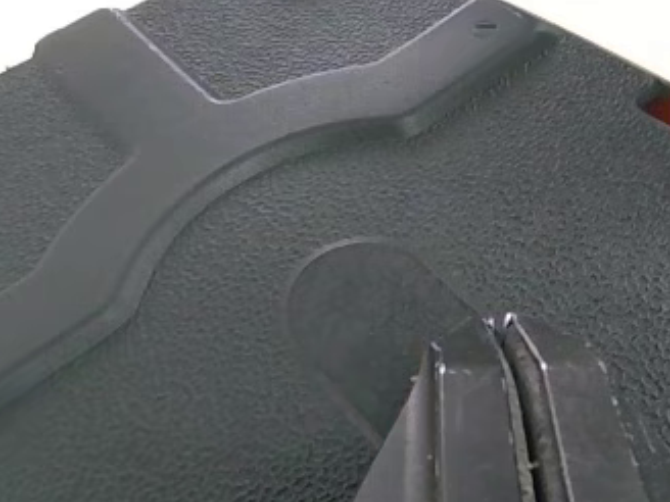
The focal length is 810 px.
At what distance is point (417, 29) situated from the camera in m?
0.17

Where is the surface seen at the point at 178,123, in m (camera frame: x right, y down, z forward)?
(-0.030, -0.025, 0.164)

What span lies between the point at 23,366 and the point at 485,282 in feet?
0.23

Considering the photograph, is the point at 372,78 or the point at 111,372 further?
the point at 372,78

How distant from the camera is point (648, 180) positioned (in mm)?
128

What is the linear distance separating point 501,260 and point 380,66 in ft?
0.17

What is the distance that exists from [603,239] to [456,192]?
2.6 centimetres

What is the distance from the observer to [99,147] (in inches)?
6.61

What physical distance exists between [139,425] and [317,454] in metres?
0.03

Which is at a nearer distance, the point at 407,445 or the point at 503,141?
the point at 407,445

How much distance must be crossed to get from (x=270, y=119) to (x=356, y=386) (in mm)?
61

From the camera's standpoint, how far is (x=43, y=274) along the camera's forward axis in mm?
139

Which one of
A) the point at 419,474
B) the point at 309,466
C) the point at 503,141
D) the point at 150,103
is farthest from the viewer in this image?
the point at 150,103

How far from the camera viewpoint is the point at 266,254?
0.13m

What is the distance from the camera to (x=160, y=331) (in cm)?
12.5

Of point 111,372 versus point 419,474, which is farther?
point 111,372

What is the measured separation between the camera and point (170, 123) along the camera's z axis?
16.6cm

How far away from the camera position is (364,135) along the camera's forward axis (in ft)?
0.48

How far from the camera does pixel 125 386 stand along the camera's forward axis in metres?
0.12

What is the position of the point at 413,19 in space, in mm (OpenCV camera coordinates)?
(17, -48, 170)

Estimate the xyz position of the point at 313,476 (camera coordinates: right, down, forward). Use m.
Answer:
(-0.003, 0.030, 0.105)

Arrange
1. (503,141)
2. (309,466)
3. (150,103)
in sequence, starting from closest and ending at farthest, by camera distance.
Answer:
(309,466)
(503,141)
(150,103)

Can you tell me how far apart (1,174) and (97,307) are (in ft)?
0.18
